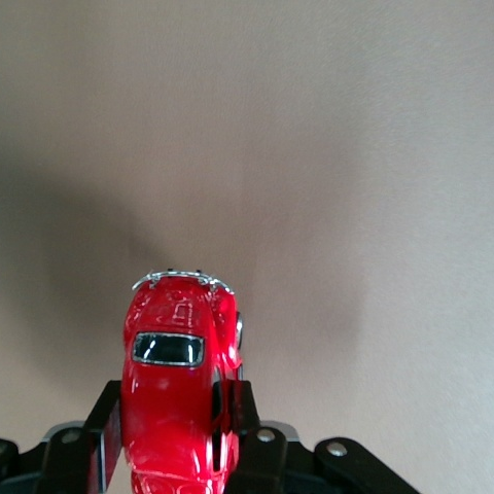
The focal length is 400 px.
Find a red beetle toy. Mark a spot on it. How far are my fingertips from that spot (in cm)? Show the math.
Where the fingertips would meet: at (177, 402), depth: about 16.4 cm
Red beetle toy: at (182, 326), depth: about 13.4 cm
Ahead = object depth - fingertip depth = 13.4 - 16.4 = -3.0 cm
Right of the fingertips: about 0.4 cm
Down from the fingertips: about -3.7 cm
Total distance = sqrt(ahead^2 + right^2 + down^2) = sqrt((-3.0)^2 + 0.4^2 + (-3.7)^2) = 4.8 cm
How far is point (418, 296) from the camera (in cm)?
15.9
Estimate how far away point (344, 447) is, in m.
0.106
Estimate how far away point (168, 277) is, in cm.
14.9
